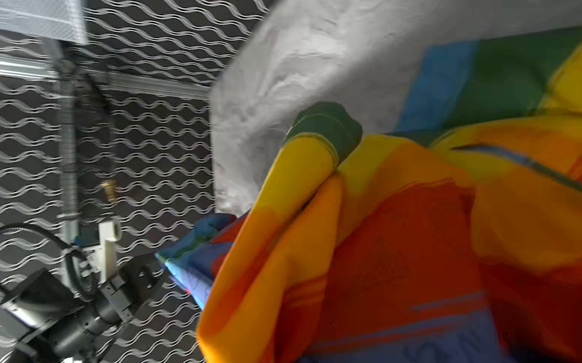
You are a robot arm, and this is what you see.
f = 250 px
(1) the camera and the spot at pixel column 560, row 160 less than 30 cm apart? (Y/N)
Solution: Y
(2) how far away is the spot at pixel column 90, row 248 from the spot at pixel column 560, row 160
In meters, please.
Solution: 0.498 m
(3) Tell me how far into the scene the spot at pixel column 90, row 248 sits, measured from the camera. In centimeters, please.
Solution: 34.3 cm
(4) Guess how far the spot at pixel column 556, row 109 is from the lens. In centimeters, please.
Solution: 18.0 cm
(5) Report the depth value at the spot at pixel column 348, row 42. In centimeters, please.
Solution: 33.5 cm
